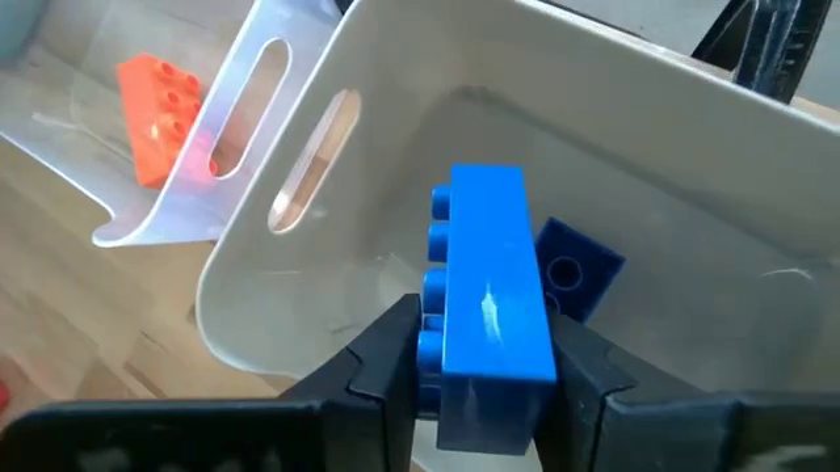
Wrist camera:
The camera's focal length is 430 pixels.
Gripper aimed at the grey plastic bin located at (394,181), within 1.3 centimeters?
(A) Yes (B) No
B
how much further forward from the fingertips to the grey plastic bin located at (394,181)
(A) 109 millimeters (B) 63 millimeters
A
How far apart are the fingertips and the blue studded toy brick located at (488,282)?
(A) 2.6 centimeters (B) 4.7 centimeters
A
